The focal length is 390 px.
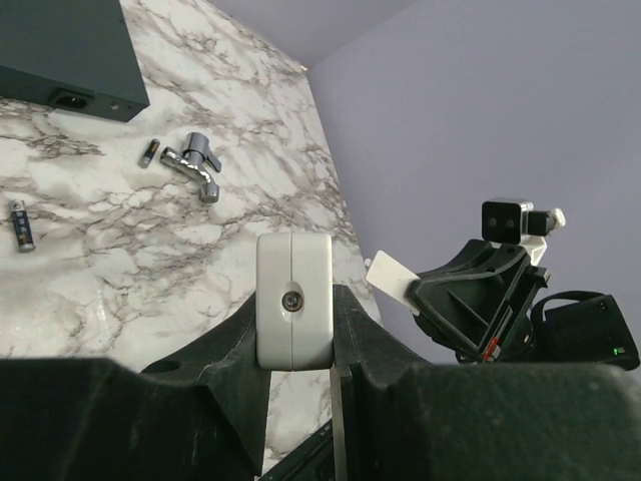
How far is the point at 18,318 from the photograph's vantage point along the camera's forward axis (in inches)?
11.55

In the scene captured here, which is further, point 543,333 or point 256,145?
point 256,145

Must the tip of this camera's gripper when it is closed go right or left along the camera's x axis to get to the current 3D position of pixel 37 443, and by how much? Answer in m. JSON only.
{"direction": "left", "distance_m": 0.016}

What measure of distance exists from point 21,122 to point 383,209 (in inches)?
26.09

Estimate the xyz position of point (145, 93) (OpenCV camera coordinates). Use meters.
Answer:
(-0.189, -0.161, 0.413)

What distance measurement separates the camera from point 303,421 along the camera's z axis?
0.529m

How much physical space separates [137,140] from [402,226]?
56.4cm

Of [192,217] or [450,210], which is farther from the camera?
[450,210]

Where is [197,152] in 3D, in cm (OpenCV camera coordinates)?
(-15.6, -11.5, 48.6)

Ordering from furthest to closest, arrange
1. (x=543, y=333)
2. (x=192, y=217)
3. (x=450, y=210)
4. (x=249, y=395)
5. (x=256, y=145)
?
(x=450, y=210) > (x=256, y=145) > (x=192, y=217) > (x=543, y=333) > (x=249, y=395)

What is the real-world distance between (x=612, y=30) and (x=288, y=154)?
1.943 ft

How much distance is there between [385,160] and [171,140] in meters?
0.504

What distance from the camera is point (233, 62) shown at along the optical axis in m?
0.669

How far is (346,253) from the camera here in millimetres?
800

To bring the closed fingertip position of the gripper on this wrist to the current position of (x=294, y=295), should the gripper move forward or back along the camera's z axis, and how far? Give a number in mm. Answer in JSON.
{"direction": "back", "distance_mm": 50}

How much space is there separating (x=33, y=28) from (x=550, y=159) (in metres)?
0.764

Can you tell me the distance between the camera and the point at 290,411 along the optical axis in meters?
0.514

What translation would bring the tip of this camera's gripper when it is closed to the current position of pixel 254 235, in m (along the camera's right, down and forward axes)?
(-0.092, -0.032, 0.418)

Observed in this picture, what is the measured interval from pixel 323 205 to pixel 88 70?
1.568ft

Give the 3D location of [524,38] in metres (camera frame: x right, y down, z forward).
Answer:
(0.378, -0.388, 0.728)

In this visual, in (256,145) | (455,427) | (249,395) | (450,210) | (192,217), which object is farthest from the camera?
(450,210)

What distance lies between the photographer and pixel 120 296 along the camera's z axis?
0.368 m

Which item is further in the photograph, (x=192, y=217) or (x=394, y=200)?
(x=394, y=200)

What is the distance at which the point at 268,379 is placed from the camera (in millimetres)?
124

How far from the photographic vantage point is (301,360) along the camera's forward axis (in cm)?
10.0

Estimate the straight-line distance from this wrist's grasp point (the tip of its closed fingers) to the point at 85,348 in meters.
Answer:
0.271

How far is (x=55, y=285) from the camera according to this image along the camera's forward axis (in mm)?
323
